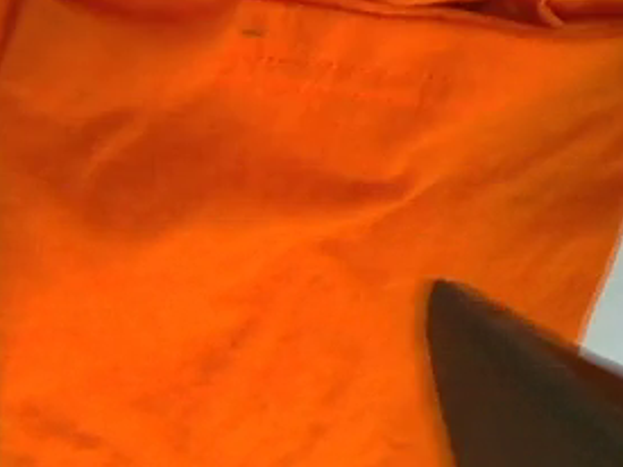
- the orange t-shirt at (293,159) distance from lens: 21.2 cm
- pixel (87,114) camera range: 17.0 cm
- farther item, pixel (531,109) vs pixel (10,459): pixel (531,109)
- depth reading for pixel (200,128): 19.3 cm
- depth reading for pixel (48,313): 18.8 cm
